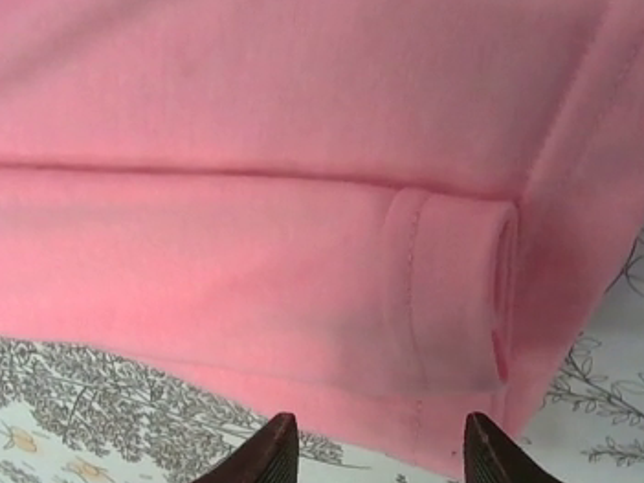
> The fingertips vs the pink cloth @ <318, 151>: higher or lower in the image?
The fingertips are lower in the image.
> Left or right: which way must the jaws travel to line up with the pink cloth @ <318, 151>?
Looks like left.
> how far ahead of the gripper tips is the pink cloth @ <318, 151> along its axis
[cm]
4.3 cm forward.
